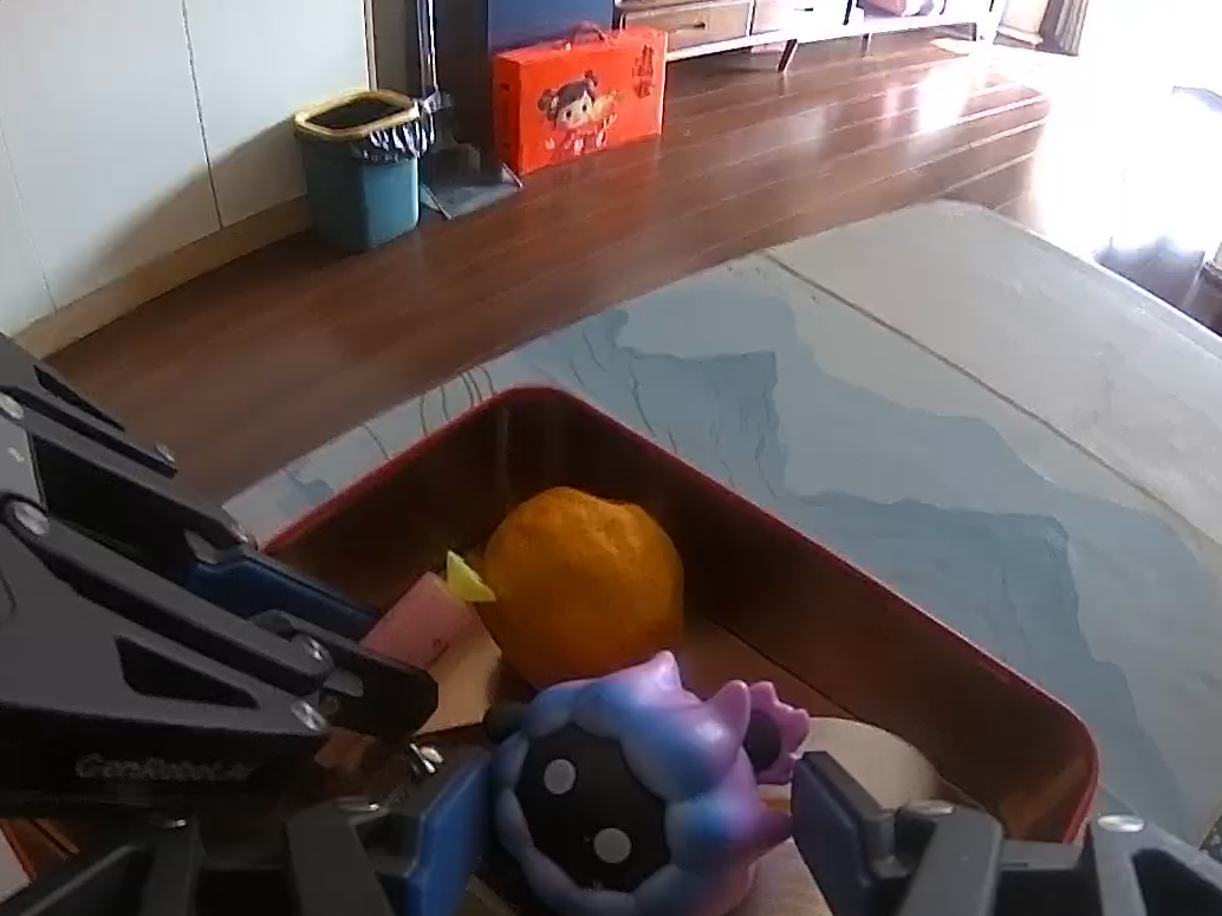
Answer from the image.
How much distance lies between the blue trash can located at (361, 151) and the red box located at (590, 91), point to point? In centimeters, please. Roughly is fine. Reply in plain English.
Around 69 cm.
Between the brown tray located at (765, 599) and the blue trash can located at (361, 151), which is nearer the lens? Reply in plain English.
The brown tray sits closer.
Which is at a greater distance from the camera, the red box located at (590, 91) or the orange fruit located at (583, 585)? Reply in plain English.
The red box, I'd say.
